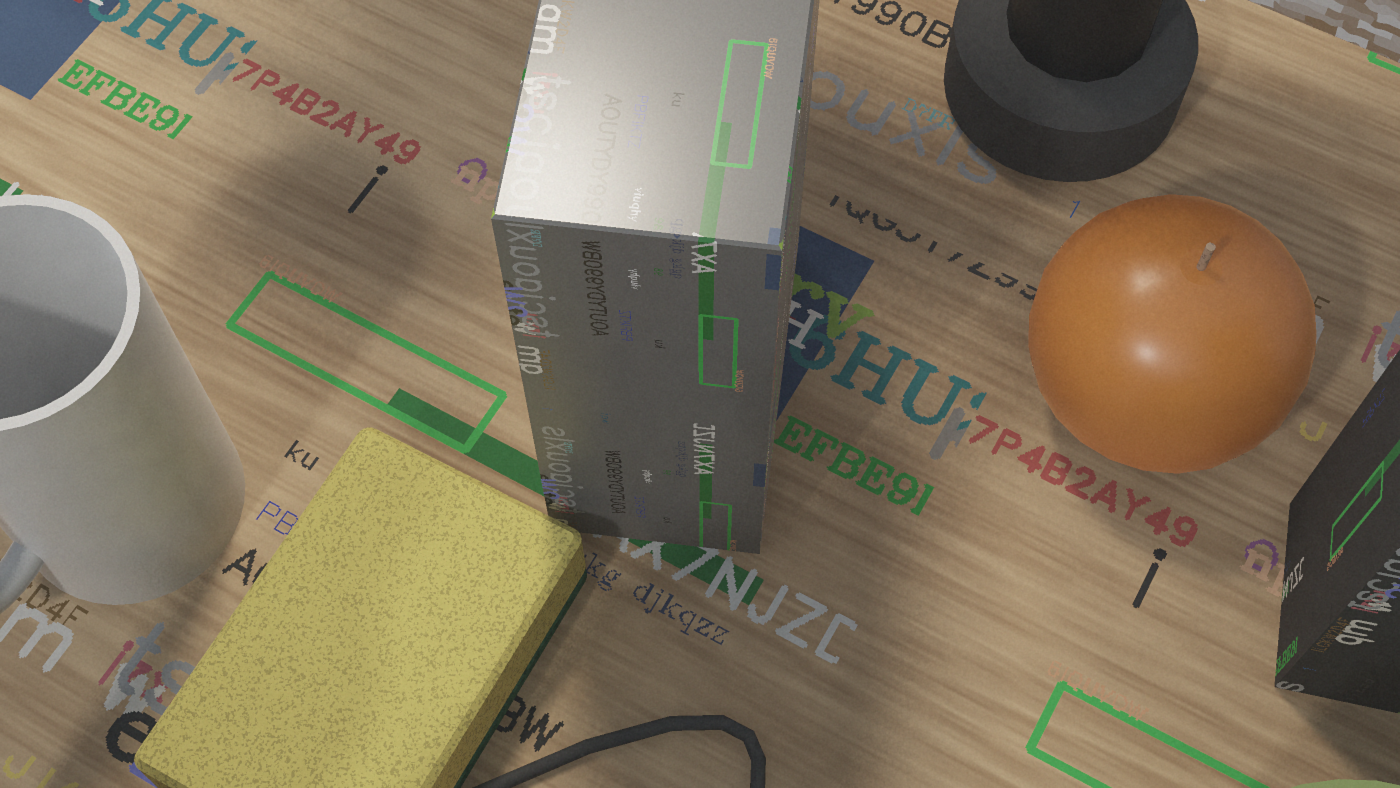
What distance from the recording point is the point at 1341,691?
1.612 feet

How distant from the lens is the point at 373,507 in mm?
493

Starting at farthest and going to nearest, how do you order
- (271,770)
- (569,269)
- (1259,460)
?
(1259,460) > (271,770) > (569,269)

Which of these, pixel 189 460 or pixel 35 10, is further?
pixel 35 10

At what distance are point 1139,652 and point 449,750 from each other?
0.636 feet

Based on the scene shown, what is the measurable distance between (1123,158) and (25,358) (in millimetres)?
334

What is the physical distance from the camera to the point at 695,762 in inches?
19.31

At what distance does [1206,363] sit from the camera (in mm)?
472

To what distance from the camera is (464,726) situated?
1.529 feet

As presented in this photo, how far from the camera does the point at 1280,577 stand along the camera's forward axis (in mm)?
515

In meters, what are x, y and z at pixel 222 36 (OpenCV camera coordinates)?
(-0.161, -0.121, 0.606)

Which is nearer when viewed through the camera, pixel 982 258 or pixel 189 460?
pixel 189 460

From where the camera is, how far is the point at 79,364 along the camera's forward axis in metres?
0.51

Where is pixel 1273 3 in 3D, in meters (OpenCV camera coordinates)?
(0.487, -0.332, 1.524)

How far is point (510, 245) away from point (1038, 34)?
8.97 inches

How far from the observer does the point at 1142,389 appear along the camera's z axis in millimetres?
478

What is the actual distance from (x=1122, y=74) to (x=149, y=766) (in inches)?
13.65

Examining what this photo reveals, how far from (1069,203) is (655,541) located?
0.577 ft

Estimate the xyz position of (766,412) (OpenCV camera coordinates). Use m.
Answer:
(0.016, 0.005, 0.438)

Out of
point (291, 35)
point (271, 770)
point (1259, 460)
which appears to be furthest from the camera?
point (291, 35)

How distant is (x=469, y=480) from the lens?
19.57 inches

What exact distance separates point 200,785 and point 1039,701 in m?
0.23

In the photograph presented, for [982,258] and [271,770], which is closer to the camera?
[271,770]
